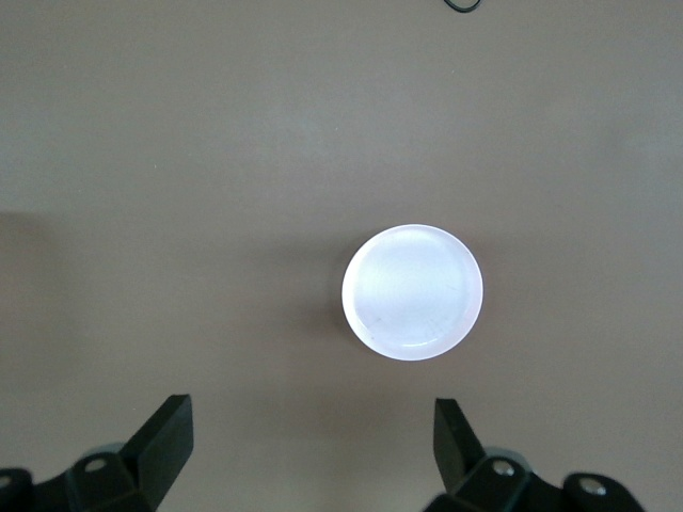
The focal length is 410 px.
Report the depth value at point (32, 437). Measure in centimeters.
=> Approximately 60.5 centimeters.
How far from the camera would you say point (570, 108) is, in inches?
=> 20.5 inches or so.
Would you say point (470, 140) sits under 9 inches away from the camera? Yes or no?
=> no
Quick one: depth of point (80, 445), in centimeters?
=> About 60.7 centimeters.
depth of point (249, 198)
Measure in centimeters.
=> Somewhere near 54.4 centimeters.
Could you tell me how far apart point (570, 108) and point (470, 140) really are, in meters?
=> 0.132 meters
